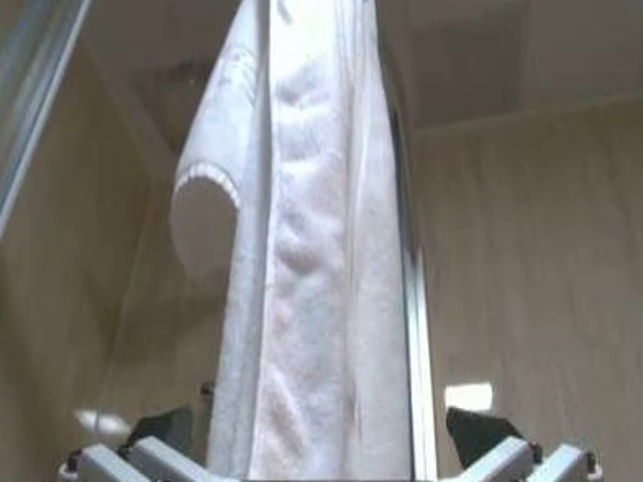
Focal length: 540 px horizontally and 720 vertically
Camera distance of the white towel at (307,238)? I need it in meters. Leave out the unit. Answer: 0.49
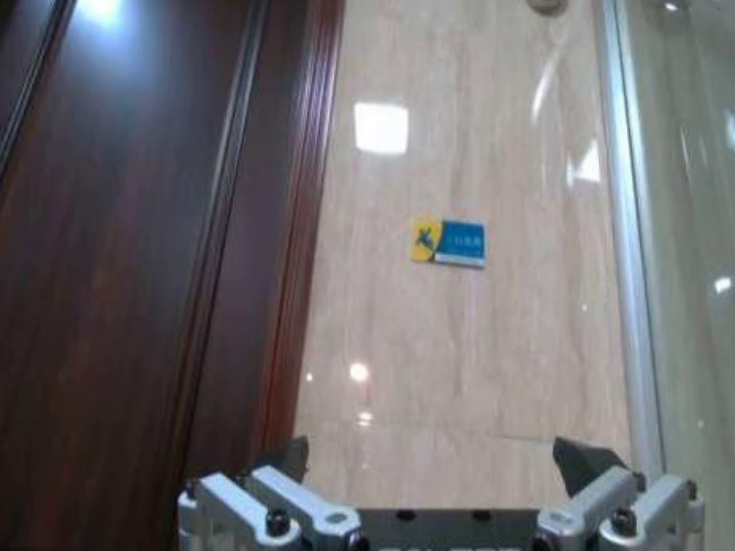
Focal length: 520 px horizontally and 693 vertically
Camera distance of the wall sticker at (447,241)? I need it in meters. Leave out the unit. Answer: 0.85
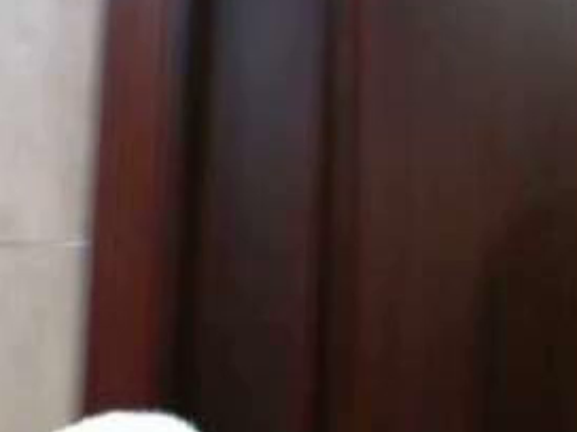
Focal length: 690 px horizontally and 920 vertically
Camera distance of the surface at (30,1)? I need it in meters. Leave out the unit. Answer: 0.69
